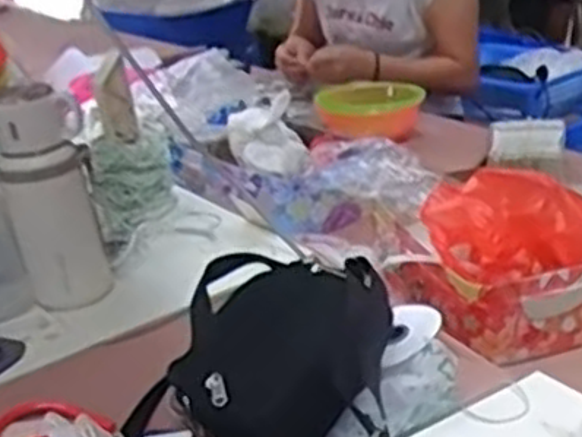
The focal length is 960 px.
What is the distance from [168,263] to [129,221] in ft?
0.522

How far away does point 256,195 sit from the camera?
1328 mm

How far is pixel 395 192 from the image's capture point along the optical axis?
3.914 feet

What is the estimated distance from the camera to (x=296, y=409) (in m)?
0.819

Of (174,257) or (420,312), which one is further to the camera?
(174,257)

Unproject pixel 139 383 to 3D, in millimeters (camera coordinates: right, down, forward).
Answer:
(-148, 162, 944)

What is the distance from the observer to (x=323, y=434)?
82.8cm

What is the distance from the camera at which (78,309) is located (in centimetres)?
102.2

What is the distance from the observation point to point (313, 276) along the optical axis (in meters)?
0.865

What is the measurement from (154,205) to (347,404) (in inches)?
19.26

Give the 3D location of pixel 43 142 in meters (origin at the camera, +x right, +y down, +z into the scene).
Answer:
(-0.241, -0.073, 0.974)

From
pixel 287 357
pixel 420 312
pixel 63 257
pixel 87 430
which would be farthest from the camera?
pixel 63 257

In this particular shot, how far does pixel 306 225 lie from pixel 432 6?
28.41 inches

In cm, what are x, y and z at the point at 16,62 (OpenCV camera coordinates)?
(-51.7, -29.3, 191.0)

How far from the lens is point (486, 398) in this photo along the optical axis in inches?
31.27

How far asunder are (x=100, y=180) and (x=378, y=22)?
3.115 ft

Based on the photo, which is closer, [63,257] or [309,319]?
[309,319]

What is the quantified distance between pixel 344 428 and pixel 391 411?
5.5cm

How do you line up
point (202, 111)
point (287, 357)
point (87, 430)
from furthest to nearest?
point (202, 111)
point (287, 357)
point (87, 430)

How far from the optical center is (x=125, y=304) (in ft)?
3.375

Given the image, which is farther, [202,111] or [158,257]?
[202,111]

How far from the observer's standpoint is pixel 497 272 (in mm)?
996

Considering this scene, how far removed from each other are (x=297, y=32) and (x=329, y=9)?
8.3 cm
